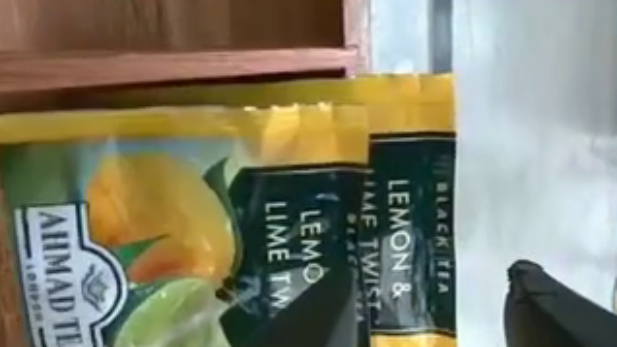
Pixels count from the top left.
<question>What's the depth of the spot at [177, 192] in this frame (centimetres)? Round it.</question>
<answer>12 centimetres</answer>
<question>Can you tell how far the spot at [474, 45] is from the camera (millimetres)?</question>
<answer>1557 millimetres</answer>
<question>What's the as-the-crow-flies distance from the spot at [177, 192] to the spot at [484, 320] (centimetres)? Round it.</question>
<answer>178 centimetres</answer>
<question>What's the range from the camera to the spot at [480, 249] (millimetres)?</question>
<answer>1698 millimetres</answer>
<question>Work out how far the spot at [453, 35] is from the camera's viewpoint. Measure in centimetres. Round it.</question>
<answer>150 centimetres</answer>
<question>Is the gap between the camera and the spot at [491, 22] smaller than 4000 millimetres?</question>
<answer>Yes</answer>
